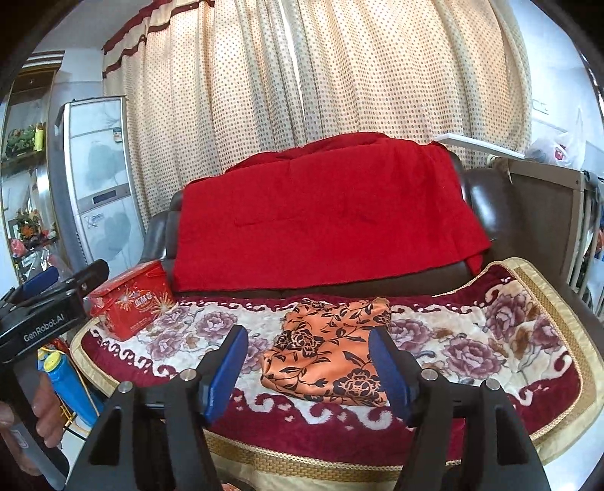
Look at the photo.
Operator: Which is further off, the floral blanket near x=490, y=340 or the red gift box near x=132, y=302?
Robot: the red gift box
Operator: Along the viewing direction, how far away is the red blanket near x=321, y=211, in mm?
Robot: 743 millimetres
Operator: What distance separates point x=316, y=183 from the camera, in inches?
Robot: 29.9 inches
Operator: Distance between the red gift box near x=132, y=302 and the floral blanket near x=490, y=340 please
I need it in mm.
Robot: 1007 millimetres
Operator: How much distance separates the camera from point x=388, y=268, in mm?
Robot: 641 millimetres
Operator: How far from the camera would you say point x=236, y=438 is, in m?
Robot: 0.292 metres
